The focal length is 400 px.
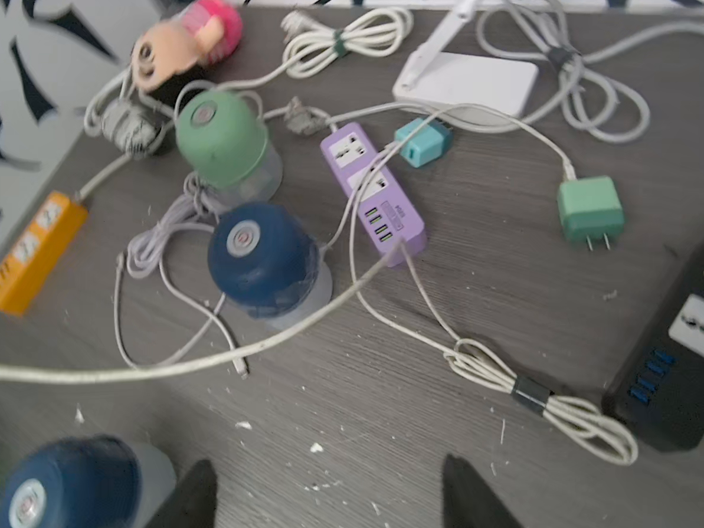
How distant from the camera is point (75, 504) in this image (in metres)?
0.273

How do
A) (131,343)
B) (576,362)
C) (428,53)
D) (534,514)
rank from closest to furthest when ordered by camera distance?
(534,514), (576,362), (428,53), (131,343)

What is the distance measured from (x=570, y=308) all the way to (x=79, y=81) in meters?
0.829

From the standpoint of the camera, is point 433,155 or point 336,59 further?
point 336,59

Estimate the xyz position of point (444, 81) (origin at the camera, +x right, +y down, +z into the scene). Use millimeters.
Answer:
(100, -189, 437)

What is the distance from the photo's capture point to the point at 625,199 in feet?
1.163

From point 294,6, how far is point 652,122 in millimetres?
530

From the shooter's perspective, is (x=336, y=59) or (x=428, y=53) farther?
(x=336, y=59)

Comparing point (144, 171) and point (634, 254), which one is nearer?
point (634, 254)

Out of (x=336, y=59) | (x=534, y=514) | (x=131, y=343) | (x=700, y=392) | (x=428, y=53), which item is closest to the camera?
(x=700, y=392)

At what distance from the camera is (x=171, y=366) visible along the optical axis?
0.430m

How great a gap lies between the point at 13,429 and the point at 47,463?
0.873 feet

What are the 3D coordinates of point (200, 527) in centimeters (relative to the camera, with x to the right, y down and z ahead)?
(-3.0, 4.8, 7.8)

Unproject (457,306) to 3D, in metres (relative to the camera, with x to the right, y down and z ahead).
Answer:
(0.094, 0.035, 0.362)

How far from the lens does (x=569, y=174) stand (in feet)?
1.196

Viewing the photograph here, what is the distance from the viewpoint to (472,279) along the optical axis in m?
0.367

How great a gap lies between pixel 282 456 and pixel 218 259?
0.175 meters

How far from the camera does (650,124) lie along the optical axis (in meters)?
0.373

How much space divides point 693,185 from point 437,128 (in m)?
0.221

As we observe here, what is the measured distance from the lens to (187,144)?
39.5cm

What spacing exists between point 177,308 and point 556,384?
0.391 metres

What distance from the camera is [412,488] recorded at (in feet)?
1.045

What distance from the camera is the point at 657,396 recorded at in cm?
27.0
